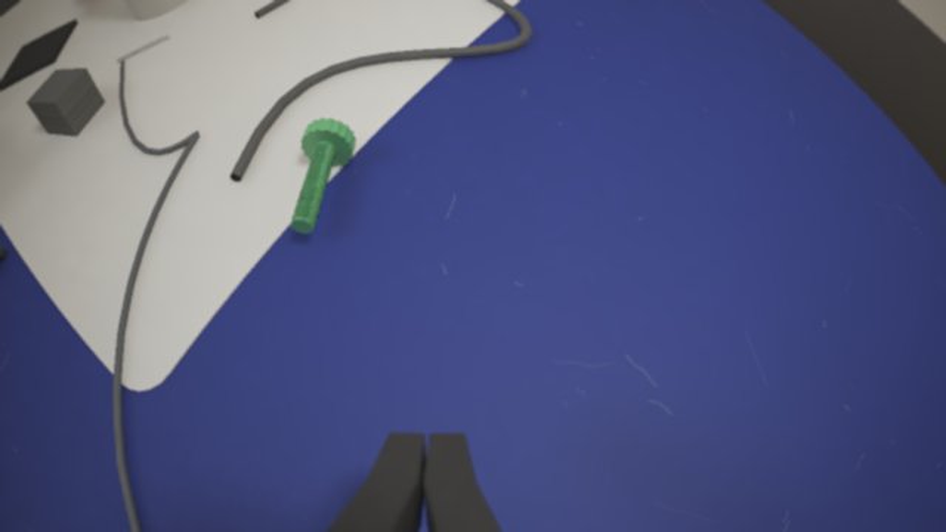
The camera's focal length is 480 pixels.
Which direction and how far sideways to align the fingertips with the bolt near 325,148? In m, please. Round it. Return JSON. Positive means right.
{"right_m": -0.05}
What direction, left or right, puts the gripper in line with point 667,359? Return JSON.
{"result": "right"}
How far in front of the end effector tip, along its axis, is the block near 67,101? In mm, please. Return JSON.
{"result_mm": 139}
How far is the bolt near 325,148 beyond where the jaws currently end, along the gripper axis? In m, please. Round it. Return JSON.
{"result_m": 0.11}
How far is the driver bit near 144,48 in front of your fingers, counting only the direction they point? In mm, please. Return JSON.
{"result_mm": 210}
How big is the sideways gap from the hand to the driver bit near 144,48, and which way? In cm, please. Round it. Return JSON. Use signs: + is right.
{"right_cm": -23}
